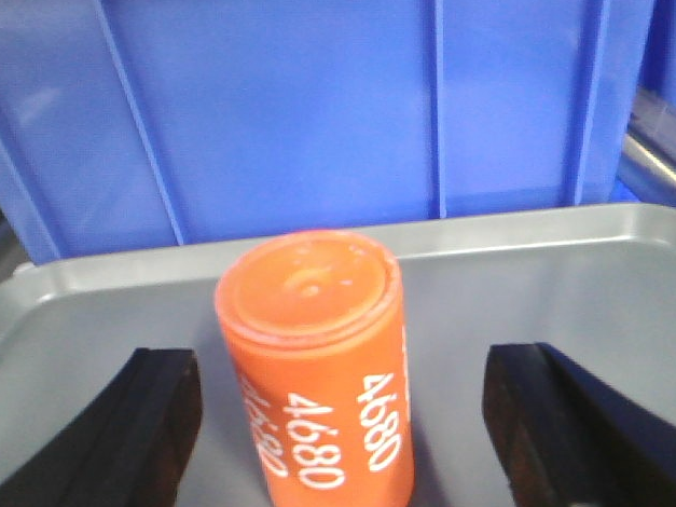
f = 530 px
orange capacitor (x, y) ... (315, 361)
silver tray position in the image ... (530, 273)
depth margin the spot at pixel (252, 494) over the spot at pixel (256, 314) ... 55 millimetres
